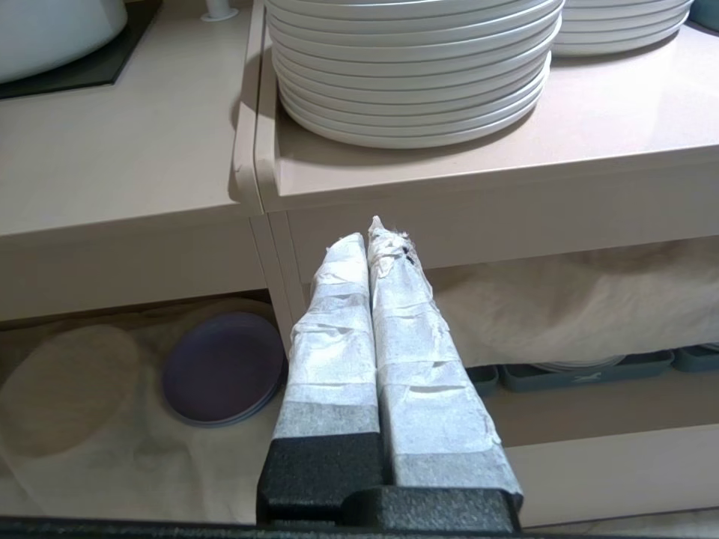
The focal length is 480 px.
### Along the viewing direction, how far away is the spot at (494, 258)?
417 millimeters

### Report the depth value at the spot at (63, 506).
666 millimeters

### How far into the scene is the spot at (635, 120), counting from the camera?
389 millimeters

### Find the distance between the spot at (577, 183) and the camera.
370 millimeters

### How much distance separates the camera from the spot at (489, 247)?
407 millimeters

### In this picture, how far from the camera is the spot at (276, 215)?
356 millimeters

